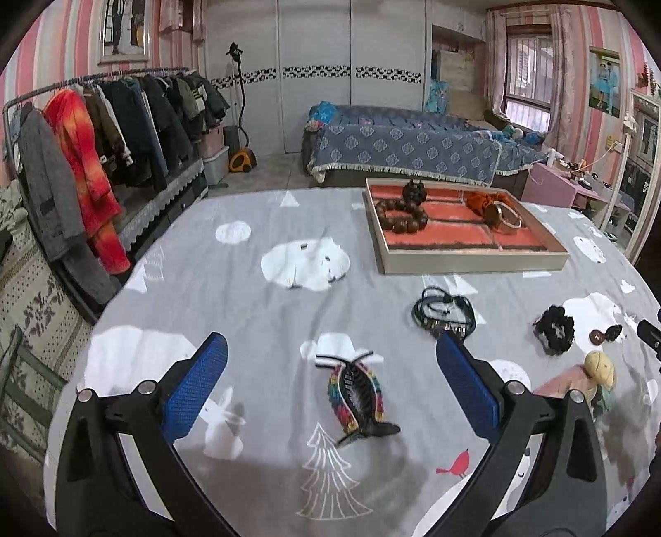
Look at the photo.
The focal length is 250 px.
- What depth would a depth sensor at the camera report for the point at (205, 156)?
- The distance from the camera to the point at (205, 156) is 91.4 inches.
- quick q: the point at (225, 133) farther from cam than the point at (429, 234)?
- yes
- How much further from the camera does the point at (474, 157) appear to be than the rainbow hair clip @ (357, 397)?
- The depth of the point at (474, 157) exceeds that of the rainbow hair clip @ (357, 397) by 50.0 inches.
- Could you estimate how far the point at (268, 422) is from the camera?
- The distance between the lens and the point at (268, 422) is 6.7 inches.
- Tell me the distance between the camera and the point at (302, 123).
- In this image, the depth of the point at (302, 123) is roughly 120.0 inches.
- Distance of the point at (305, 193) from the lens?
- The point at (305, 193) has a depth from the camera of 19.1 inches.
- Distance of the rainbow hair clip @ (357, 397) relative to the point at (429, 234)?
- Going straight from the point at (429, 234) to the rainbow hair clip @ (357, 397) covers 10.9 inches.
- How far is it from the point at (305, 193) over to the point at (268, 422)?
- The direct distance between the point at (305, 193) and the point at (268, 422) works out to 16.2 inches.
